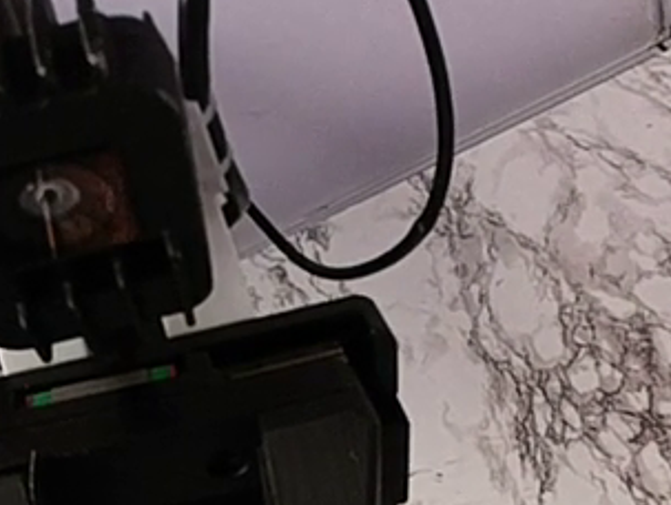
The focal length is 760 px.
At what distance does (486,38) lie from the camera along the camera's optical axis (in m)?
0.771

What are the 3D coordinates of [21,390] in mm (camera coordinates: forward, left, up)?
(142, 63, -28)

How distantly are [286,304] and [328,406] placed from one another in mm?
566

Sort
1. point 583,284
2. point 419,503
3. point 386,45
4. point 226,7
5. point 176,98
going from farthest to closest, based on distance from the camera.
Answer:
point 386,45 > point 226,7 > point 583,284 > point 419,503 > point 176,98

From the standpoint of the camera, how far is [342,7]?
693 millimetres

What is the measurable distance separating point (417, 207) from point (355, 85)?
5.26 inches

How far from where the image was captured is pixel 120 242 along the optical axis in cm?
9.9

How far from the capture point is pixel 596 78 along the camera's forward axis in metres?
0.828

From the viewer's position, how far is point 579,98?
29.91 inches

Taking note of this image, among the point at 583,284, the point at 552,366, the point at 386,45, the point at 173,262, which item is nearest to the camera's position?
the point at 173,262

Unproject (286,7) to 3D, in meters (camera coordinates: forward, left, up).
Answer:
(0.676, 0.040, 0.223)

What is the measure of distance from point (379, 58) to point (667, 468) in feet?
1.505

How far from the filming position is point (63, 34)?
3.11 inches

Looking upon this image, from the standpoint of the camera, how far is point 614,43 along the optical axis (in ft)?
2.722

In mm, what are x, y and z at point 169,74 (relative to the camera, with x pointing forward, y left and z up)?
(84, 18, 20)

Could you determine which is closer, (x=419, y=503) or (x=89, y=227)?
(x=89, y=227)

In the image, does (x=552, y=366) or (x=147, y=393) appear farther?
(x=552, y=366)

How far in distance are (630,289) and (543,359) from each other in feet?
0.311

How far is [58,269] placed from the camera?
0.099 meters

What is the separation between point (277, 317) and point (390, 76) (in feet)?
2.055

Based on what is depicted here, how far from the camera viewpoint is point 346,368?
14.9 centimetres

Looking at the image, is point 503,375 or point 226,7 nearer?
point 503,375

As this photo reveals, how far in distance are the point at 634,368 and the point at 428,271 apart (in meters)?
0.206
